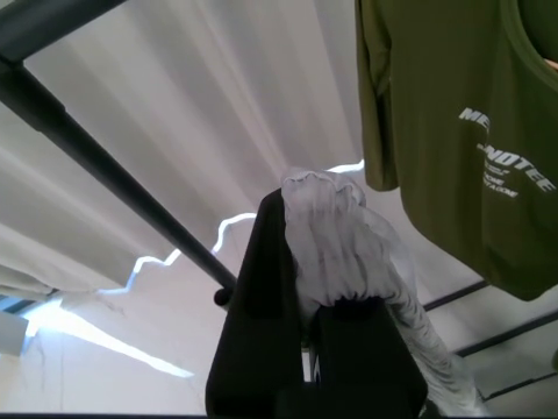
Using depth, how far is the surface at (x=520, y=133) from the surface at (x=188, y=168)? It comes to 96.9 cm.
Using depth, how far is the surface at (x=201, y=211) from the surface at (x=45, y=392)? It comes to 88.7 cm.
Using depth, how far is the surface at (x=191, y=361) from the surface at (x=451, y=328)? It comes to 80.5 cm.
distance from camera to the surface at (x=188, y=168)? Its depth is about 118.4 cm.
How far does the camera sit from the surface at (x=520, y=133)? 36.1 cm.
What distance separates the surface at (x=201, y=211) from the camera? Depth: 133.8 cm.
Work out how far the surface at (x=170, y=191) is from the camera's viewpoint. About 119.5 cm from the camera.
